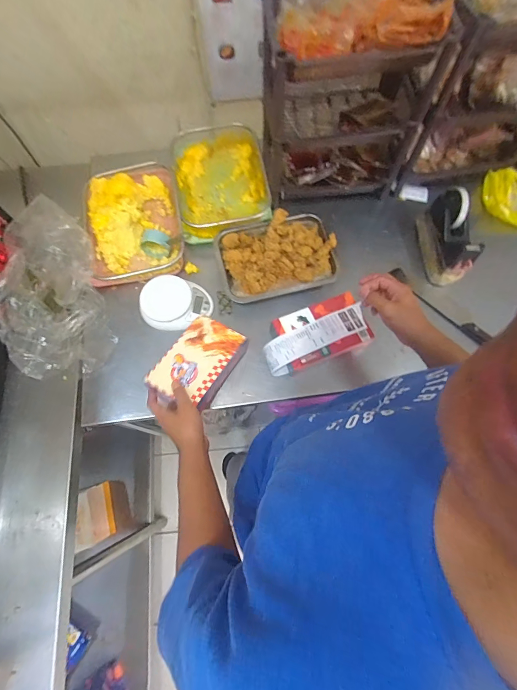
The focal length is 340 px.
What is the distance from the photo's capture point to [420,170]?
78.2cm

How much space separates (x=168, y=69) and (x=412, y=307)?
96.7 centimetres

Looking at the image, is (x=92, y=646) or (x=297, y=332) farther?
(x=92, y=646)

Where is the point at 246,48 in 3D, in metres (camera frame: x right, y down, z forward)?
(-0.030, -0.727, 0.833)

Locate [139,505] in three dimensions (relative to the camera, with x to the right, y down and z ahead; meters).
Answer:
(-0.464, 0.622, 1.319)

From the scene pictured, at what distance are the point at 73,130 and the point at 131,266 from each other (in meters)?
0.646

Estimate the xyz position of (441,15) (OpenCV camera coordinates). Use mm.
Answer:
(251, -452, 466)

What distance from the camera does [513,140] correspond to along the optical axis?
78.3 cm

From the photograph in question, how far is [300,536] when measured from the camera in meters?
0.217

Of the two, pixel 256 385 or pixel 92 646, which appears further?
pixel 92 646

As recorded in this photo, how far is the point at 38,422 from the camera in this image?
78.0cm

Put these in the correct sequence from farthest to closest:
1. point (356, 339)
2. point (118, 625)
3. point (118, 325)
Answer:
point (118, 625), point (118, 325), point (356, 339)

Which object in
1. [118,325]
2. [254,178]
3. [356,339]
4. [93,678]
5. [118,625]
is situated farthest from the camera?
[118,625]

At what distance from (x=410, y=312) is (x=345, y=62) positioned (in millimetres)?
390

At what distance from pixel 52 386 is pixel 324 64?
831 millimetres

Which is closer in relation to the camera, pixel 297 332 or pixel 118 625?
pixel 297 332

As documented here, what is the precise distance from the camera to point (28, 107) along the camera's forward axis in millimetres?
972

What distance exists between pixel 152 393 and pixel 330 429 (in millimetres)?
377

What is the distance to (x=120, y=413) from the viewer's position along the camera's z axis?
0.674 meters

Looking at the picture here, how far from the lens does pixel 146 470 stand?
141.9cm

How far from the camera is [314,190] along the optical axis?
2.617 ft

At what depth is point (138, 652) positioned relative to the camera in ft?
3.777

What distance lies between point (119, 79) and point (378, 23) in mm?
771
